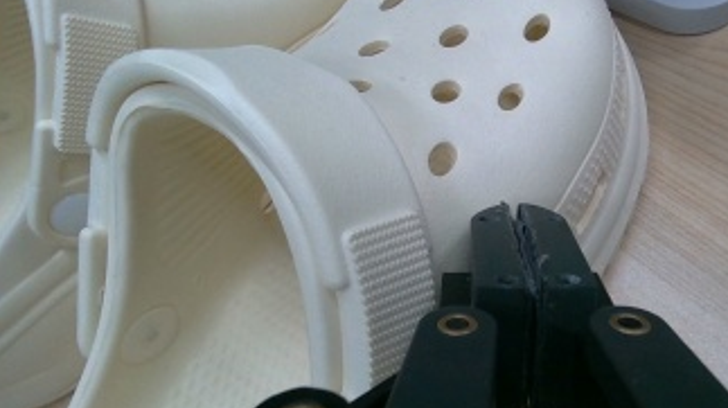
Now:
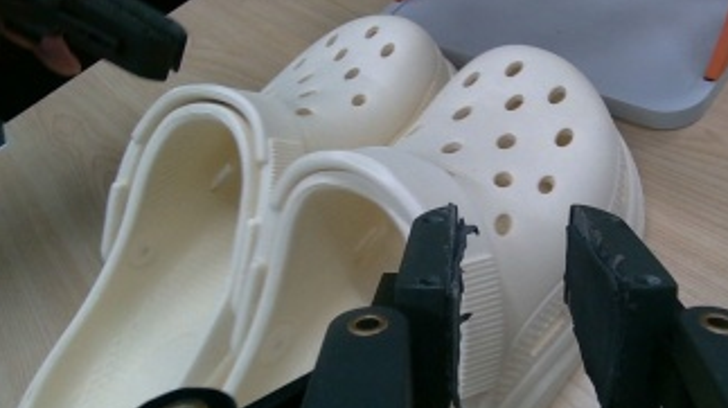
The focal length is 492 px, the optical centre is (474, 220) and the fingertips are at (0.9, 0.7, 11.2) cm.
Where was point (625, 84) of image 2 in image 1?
out of view
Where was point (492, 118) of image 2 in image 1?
[434, 4]
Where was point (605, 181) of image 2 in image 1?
[596, 88]
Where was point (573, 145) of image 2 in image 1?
[550, 38]
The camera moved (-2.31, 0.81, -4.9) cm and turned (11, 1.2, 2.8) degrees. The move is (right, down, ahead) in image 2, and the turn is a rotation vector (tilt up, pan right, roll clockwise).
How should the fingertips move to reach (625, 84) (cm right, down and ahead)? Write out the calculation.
Same point in image 1: out of view, so can't triangulate
Depth by eye: about 26.3 cm
Right of the camera = (x - centre x) * depth / focal length = (625 - 474) * 26.3 / 492 = 8.1 cm
Down from the camera = (y - centre y) * depth / focal length = (84 - 220) * 26.3 / 492 = -7.3 cm
Offset = (right, down, depth) - fingertips = (8.1, -7.3, 26.3) - (0.9, 0.7, 11.2) = (7.2, -8.0, 15.1) cm
Between the fingers? no
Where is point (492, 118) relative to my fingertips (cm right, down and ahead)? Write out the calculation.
Same point in image 1: (434, 4)
Lens distortion: small
Corrected for the turn = (434, 4) rotated by (-11, -1.2, -2.8) degrees = (419, 111)
Parallax in x = 419 - 492 = -73 px
Pixels from centre = 419 - 474 = -55 px
Depth = (focal length * move right - pixels from centre * move ahead) / parallax = (492 * (-2.31) - (-55) * (-4.9)) / (-73) = (-1136.52 - 269.5) / (-73) = -1406.02 / (-73) = 19.3 cm
Right of the camera = (x - centre x) * depth / focal length = (492 - 474) * 19.3 / 492 = 0.7 cm
Down from the camera = (y - centre y) * depth / focal length = (118 - 220) * 19.3 / 492 = -4.0 cm
Offset = (right, down, depth) - fingertips = (0.7, -4.0, 19.3) - (0.9, 0.7, 11.2) = (-0.2, -4.7, 8.1) cm
Between the fingers? no
